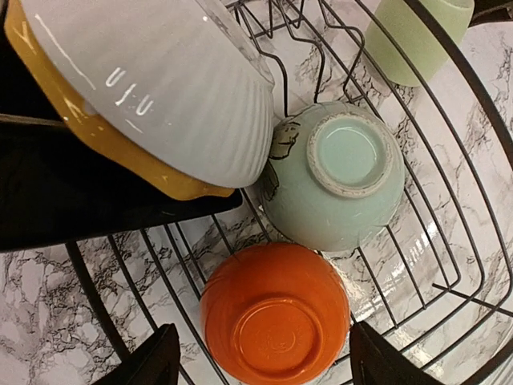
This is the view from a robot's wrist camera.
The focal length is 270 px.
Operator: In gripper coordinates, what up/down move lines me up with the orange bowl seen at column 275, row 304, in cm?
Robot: down 3.0 cm
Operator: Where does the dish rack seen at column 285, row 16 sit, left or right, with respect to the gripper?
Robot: right
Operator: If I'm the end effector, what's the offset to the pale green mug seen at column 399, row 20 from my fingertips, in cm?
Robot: right 10.9 cm / up 14.9 cm / forward 14.6 cm
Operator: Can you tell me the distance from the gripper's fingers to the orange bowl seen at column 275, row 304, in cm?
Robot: 5.6 cm
